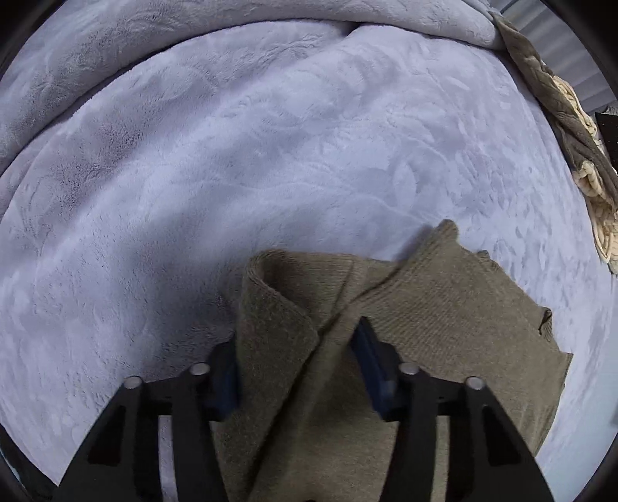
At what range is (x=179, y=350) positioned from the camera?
0.098 metres

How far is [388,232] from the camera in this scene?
11.6 centimetres

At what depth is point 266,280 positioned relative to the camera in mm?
100

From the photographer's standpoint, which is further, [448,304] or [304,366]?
[448,304]

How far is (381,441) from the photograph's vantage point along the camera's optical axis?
0.326 feet

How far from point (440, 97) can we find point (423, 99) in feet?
0.060

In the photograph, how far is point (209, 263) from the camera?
0.338ft

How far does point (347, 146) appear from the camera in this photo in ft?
0.387

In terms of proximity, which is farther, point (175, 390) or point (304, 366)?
point (304, 366)

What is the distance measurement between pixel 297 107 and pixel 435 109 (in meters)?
0.101

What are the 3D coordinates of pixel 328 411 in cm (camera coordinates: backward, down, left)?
(-9.6, 6.9, -1.2)

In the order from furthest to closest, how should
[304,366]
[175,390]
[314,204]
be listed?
[314,204], [304,366], [175,390]

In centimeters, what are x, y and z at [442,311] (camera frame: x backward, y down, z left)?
(-11.6, 2.7, -7.9)

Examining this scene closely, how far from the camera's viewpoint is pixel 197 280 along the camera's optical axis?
0.102m

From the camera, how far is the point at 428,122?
4.77 inches

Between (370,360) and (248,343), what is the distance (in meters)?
0.046

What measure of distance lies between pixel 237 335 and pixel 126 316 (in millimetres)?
63

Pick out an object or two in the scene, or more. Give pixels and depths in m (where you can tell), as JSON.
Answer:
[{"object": "thick ridge", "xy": [192, 23]}, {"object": "blanket", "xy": [270, 154], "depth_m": 0.110}, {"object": "garment", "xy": [443, 309], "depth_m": 0.117}]
